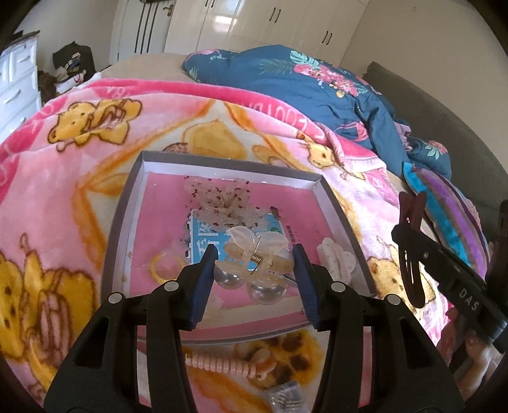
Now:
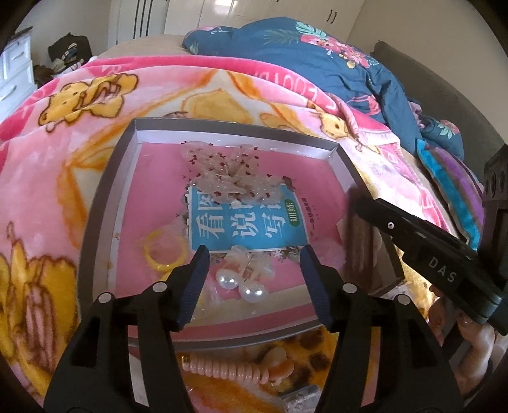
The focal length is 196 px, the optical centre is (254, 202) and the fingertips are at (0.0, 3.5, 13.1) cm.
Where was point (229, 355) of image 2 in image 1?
[223, 353]
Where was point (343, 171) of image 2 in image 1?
[325, 200]
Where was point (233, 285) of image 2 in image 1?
[229, 296]
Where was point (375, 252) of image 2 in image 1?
[349, 272]
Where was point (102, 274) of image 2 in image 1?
[118, 285]
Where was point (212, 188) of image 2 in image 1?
[211, 219]
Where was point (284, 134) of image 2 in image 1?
[273, 169]
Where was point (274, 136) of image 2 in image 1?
[264, 171]
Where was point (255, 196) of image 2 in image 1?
[246, 226]
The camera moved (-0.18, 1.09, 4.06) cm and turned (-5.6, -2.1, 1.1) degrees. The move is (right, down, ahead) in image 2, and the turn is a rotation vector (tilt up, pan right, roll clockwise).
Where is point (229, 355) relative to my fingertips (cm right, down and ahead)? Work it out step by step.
Same point in image 1: (223, 353)
Lens distortion: too large to triangulate
Estimated depth ≈ 11.8 cm
Right of the camera ≈ -2.0 cm
Down from the camera ≈ 11.9 cm
Offset = (right, down, depth) − fingertips = (-2.0, 11.9, 11.8) − (0.0, 3.5, 13.1) = (-2.0, 8.4, -1.3) cm
Between the fingers? no
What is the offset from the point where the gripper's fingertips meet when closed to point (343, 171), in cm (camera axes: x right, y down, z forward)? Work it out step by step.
Same point in image 1: (325, 200)
Lens distortion: too large to triangulate
Estimated depth ≈ 27.8 cm
Right of the camera ≈ 13.9 cm
Down from the camera ≈ -4.9 cm
Offset = (right, down, depth) − fingertips = (13.9, -4.9, 27.8) − (0.0, 3.5, 13.1) = (13.9, -8.4, 14.7) cm
Between the fingers? no
